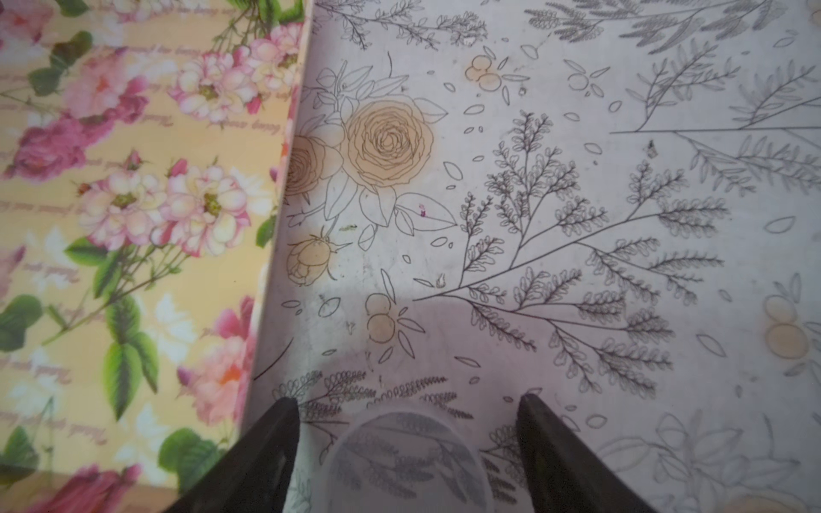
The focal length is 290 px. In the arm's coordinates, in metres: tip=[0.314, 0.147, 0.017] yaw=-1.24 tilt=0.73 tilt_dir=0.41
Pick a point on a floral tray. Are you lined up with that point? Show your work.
Floral tray: pixel (149, 93)
Spot straight below the gripper: (408, 410)
Offset right in the image ≈ -0.120 m
Offset up in the image ≈ 0.123 m
Image right, in the arm's axes = (cos(yaw), sin(yaw)) = (cos(-1.24), sin(-1.24)) = (0.325, -0.946)
Image up, in the arm's axes = (-sin(yaw), cos(yaw)) = (0.946, 0.325)
Move = offset right × image right + offset up × image up = -0.120 × (0.325, -0.946) + 0.123 × (0.946, 0.325) = (0.077, 0.153) m
Goal = tip + move = (0.314, 0.147) + (0.077, 0.153) = (0.391, 0.300) m
Distance to move = √(0.077² + 0.153²) = 0.171 m
Lined up (within 0.02 m)? 0.171 ≥ 0.02, so no
